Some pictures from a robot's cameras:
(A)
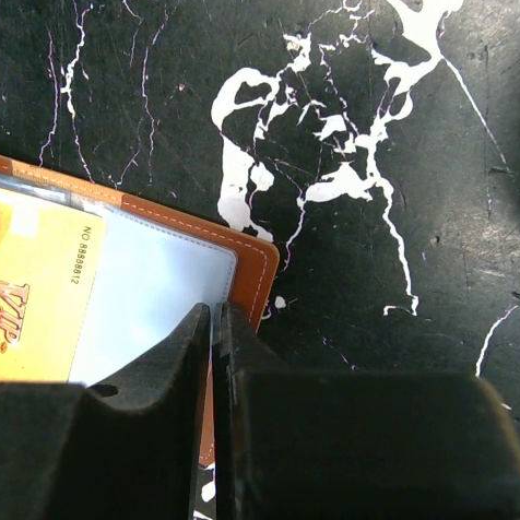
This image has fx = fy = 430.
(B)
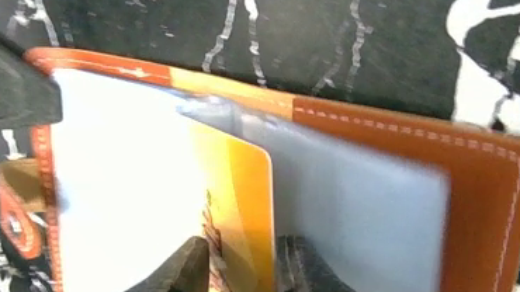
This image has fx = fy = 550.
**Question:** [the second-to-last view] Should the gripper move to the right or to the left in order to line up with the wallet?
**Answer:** Left

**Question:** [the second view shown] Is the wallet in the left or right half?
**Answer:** Right

